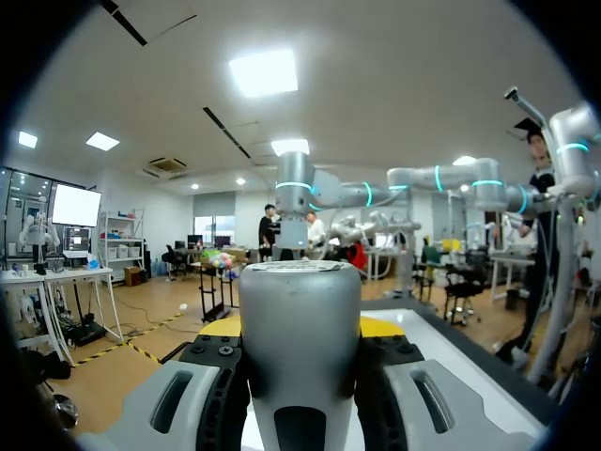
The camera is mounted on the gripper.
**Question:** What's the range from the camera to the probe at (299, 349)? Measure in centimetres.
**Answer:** It's about 6.5 centimetres away.

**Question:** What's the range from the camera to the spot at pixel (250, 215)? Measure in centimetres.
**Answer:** It's about 509.0 centimetres away.

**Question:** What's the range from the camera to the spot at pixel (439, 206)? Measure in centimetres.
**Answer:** It's about 424.4 centimetres away.

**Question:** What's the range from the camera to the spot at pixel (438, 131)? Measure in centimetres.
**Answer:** It's about 224.2 centimetres away.

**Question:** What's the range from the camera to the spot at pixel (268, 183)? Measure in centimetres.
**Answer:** It's about 498.3 centimetres away.

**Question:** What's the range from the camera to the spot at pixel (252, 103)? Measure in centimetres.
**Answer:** It's about 196.1 centimetres away.

